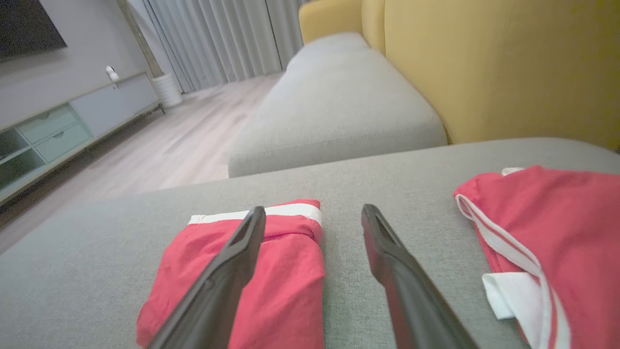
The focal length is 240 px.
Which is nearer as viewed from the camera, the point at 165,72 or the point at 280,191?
the point at 280,191

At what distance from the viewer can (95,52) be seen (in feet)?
7.60

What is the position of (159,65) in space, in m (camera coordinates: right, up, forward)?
(-2.058, 1.756, 3.183)

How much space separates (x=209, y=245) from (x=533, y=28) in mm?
549

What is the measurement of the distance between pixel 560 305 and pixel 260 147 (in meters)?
0.57

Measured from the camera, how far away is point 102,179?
1.63 m

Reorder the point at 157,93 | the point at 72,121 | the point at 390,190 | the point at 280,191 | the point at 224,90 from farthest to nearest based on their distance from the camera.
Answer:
1. the point at 224,90
2. the point at 157,93
3. the point at 72,121
4. the point at 280,191
5. the point at 390,190

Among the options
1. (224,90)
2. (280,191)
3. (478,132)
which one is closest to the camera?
(280,191)

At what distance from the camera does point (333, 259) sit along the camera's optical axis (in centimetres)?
23.3

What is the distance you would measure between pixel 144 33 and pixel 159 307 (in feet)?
13.09

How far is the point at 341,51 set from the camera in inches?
55.43

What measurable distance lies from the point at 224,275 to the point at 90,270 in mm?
358

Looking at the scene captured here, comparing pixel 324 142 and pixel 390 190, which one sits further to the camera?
pixel 324 142

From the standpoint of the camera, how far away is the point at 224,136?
1.74m

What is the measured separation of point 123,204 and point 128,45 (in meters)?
3.37

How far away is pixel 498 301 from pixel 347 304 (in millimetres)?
109

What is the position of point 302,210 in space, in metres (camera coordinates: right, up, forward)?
(-0.008, -0.016, 0.236)

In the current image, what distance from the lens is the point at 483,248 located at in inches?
8.29

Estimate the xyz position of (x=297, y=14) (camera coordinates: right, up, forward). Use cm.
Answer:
(-17.4, 233.4, 305.0)

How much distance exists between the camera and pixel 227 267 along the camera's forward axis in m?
0.07

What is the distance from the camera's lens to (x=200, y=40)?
3253 millimetres

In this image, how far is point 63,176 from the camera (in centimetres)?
188.5

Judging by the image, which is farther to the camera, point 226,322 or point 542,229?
point 542,229
